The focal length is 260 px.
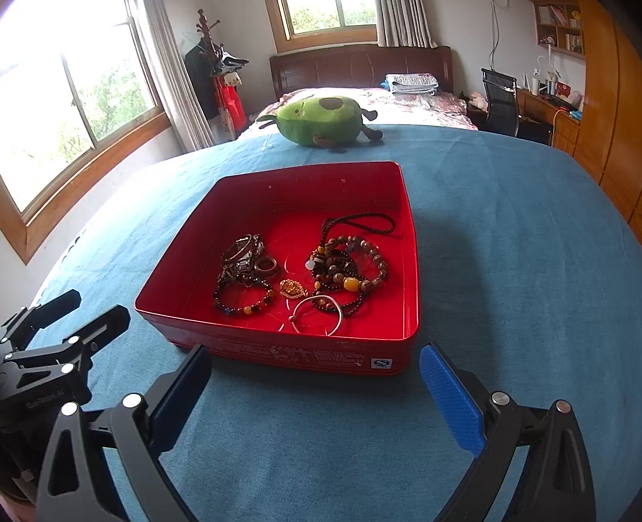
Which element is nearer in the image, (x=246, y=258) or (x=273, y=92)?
(x=246, y=258)

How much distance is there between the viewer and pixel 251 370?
0.216 m

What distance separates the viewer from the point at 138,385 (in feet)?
0.691

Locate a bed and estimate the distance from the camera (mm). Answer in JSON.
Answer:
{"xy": [400, 98], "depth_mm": 1787}

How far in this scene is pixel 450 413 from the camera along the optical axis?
0.073m

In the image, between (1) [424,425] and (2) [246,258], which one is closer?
(1) [424,425]

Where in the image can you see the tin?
[412, 287]

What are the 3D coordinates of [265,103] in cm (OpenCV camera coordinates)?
(-59.7, -173.6, 243.0)

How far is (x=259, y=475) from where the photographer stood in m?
0.148

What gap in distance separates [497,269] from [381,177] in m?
0.179

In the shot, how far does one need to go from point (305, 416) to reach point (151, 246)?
384mm

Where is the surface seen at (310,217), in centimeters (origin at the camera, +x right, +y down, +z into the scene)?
(-1.4, -5.9, 35.3)

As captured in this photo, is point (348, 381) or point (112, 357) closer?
point (348, 381)

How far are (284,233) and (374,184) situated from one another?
13.4 cm

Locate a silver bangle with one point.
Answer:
(315,315)

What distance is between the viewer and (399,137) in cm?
50.4

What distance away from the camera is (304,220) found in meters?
0.352

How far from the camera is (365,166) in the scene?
305 millimetres

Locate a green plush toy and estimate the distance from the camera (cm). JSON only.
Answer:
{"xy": [322, 120], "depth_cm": 46.6}

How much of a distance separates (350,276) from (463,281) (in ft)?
0.397

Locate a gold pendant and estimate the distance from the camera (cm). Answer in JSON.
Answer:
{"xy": [292, 287], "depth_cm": 26.8}

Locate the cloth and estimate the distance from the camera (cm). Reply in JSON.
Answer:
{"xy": [505, 253], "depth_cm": 25.5}

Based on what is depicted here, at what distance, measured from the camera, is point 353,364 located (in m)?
0.181
